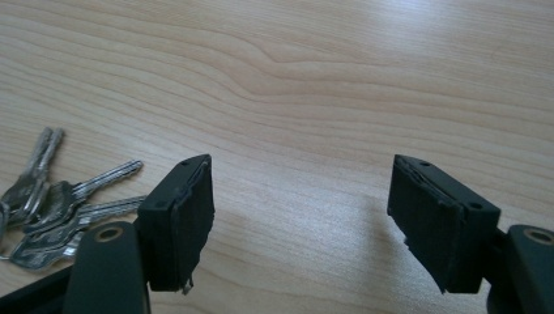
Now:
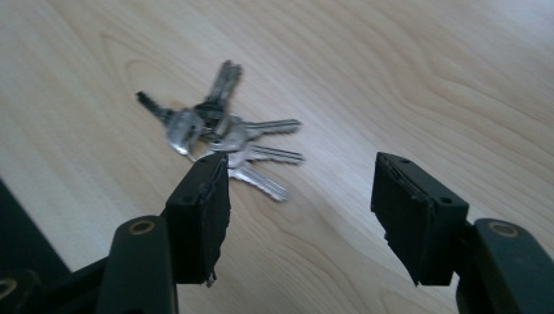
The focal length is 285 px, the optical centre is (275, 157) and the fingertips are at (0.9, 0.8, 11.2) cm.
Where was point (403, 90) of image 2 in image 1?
[247, 88]
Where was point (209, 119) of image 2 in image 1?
[20, 198]
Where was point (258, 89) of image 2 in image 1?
[86, 145]
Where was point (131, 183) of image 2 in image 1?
out of view
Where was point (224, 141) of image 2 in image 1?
[44, 218]
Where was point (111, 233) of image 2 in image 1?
out of view
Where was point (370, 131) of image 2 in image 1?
[225, 140]
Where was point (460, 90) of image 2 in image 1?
[305, 67]
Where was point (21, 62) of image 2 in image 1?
out of view
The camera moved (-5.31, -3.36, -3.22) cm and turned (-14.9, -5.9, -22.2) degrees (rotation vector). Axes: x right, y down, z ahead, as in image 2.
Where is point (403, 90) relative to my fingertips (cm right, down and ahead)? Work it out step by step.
In image 1: (247, 88)
Lens distortion: small
Without the rotation = (247, 88) rotated by (14.9, 5.9, 22.2) degrees = (321, 4)
Shift in y = 4 - 90 = -86 px
Pixels from centre = 4 - 157 = -153 px
Depth = (focal length * move down - pixels from centre * move ahead) / shift = (285 * (-3.36) - (-153) * (-3.22)) / (-86) = (-957.6 - 492.66) / (-86) = -1450.26 / (-86) = 16.9 cm
Right of the camera = (x - centre x) * depth / focal length = (403 - 275) * 16.9 / 285 = 7.6 cm
Down from the camera = (y - centre y) * depth / focal length = (90 - 157) * 16.9 / 285 = -4.0 cm
Offset = (right, down, depth) - fingertips = (7.6, -4.0, 16.9) - (0.9, 0.8, 11.2) = (6.7, -4.8, 5.7) cm
Between the fingers? no
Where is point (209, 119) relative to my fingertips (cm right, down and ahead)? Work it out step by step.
In image 1: (20, 198)
Lens distortion: small
Without the rotation = (20, 198) rotated by (14.9, 5.9, 22.2) degrees = (77, 35)
Shift in x = 77 - 209 = -132 px
Pixels from centre = 77 - 275 = -198 px
Depth = (focal length * move right - pixels from centre * move ahead) / shift = (285 * (-5.31) - (-198) * (-3.22)) / (-132) = (-1513.35 - 637.56) / (-132) = -2150.91 / (-132) = 16.3 cm
Right of the camera = (x - centre x) * depth / focal length = (209 - 275) * 16.3 / 285 = -3.8 cm
Down from the camera = (y - centre y) * depth / focal length = (119 - 157) * 16.3 / 285 = -2.2 cm
Offset = (right, down, depth) - fingertips = (-3.8, -2.2, 16.3) - (0.9, 0.8, 11.2) = (-4.7, -3.0, 5.1) cm
Between the fingers? no
